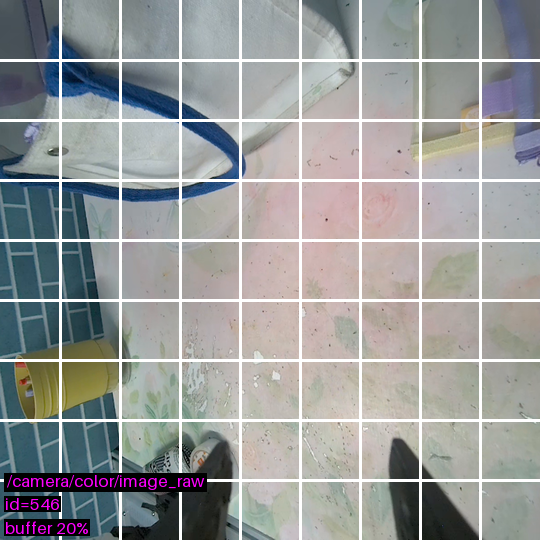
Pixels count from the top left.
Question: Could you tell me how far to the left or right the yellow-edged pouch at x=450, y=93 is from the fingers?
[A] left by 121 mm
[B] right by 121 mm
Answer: B

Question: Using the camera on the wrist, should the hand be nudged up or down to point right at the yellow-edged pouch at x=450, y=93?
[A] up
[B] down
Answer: A

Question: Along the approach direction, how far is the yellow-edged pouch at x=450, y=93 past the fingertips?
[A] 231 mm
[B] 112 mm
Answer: A

